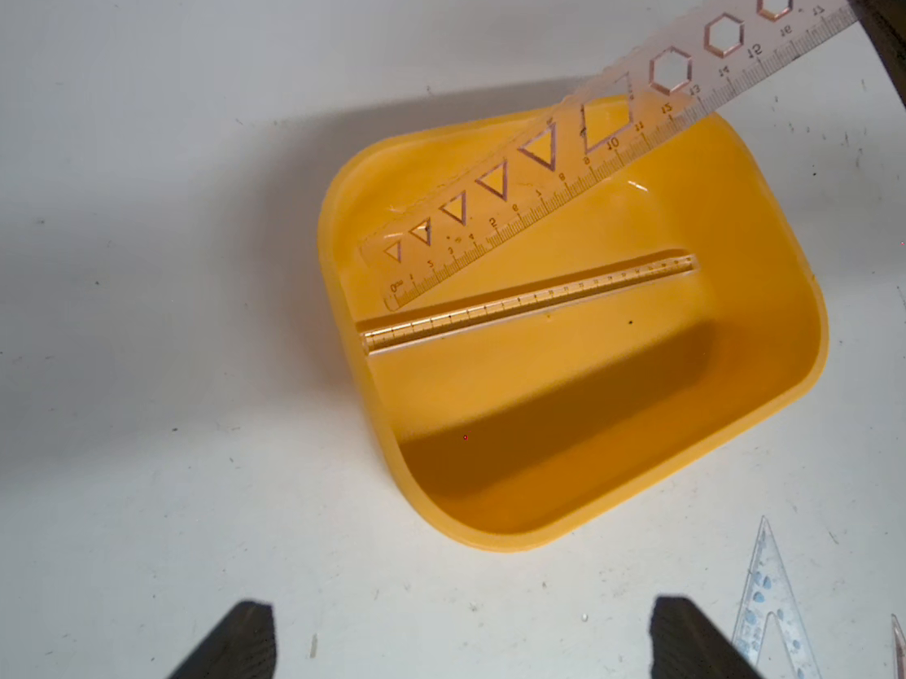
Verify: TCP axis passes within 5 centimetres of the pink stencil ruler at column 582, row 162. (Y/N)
N

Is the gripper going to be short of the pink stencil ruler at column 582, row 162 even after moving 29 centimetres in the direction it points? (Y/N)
N

